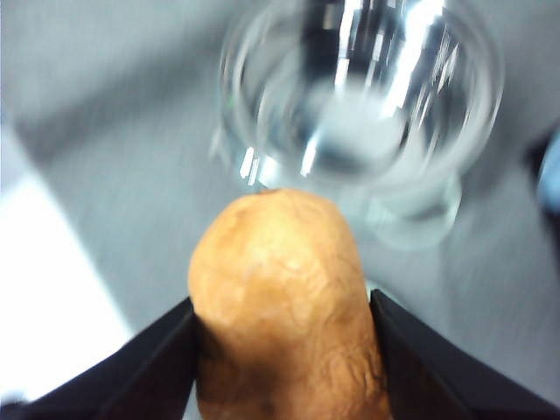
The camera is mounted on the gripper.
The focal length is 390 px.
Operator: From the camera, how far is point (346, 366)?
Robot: Roughly 0.097 metres.
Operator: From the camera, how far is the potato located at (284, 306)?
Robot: Roughly 0.095 metres.
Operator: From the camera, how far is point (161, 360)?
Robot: Roughly 0.089 metres.
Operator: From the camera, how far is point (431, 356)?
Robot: Roughly 0.085 metres.
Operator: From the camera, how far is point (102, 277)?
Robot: Roughly 0.441 metres.
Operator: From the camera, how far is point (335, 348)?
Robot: Roughly 0.096 metres.
